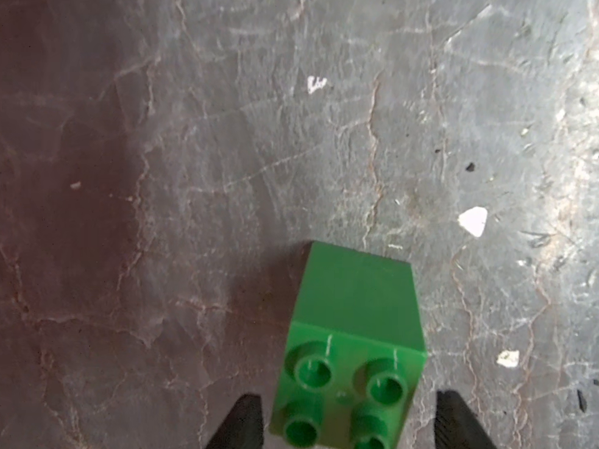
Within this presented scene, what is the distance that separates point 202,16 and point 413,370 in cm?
9.8

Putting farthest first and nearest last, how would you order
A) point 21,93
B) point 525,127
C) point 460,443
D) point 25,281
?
point 25,281
point 21,93
point 525,127
point 460,443

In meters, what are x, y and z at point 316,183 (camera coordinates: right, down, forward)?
(0.006, -0.012, 0.121)

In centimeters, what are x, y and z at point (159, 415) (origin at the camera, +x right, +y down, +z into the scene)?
(-5.0, 6.5, 16.6)

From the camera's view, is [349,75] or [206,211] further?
[206,211]

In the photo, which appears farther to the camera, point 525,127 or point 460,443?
point 525,127

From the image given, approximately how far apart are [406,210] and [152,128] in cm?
7.8

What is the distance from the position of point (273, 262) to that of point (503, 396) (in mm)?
89

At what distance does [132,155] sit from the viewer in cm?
12.8

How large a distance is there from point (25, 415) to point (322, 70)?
0.542 ft

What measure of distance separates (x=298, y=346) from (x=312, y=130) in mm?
55

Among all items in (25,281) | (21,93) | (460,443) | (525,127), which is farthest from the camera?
(25,281)

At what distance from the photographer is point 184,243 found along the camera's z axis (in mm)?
136

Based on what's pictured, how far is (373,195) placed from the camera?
0.12 metres

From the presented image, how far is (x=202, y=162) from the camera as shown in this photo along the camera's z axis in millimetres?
125

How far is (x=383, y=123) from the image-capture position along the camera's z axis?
111 mm

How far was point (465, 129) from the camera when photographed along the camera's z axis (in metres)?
0.11

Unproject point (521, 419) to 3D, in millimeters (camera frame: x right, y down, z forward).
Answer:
(78, 63, 141)

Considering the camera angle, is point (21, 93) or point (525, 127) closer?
point (525, 127)

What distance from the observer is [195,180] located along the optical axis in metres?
0.13

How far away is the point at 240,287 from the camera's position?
139 millimetres

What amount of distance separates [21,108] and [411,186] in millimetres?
116

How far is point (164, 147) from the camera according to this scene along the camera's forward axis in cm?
12.5
